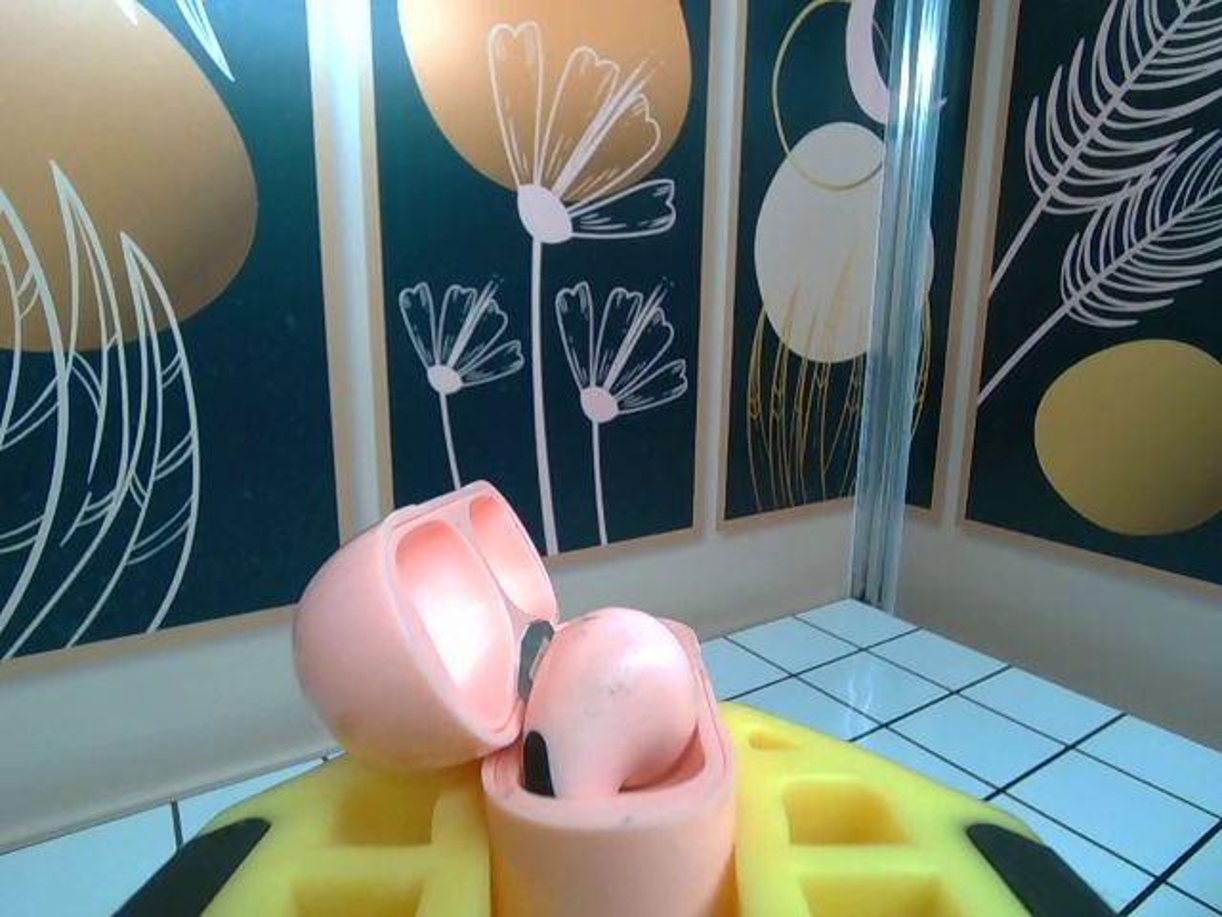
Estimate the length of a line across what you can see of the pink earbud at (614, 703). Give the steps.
Real size ~ 1.5 cm
Edges: (527, 703), (695, 703)
Size in the image = 695 - 527 = 168 px
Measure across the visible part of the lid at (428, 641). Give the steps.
Real size ~ 2.2 cm
Edges: (386, 520), (469, 758)
Size in the image = sqrt((469 - 386)**2 + (758 - 520)**2) = 252 px
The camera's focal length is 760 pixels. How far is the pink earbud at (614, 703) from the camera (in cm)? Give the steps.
Depth = focal length * real size / size in the image = 760 * 1.5 / 168 = 6.8 cm
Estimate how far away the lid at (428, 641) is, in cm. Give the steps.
Depth = focal length * real size / size in the image = 760 * 2.2 / 252 = 6.6 cm
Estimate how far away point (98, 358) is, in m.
0.477
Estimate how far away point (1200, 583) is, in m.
0.654
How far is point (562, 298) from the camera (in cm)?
64.8
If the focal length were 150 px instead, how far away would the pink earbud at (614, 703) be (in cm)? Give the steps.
Depth = focal length * real size / size in the image = 150 * 1.5 / 168 = 1.3 cm
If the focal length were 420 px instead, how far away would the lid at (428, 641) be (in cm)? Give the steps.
Depth = focal length * real size / size in the image = 420 * 2.2 / 252 = 3.7 cm
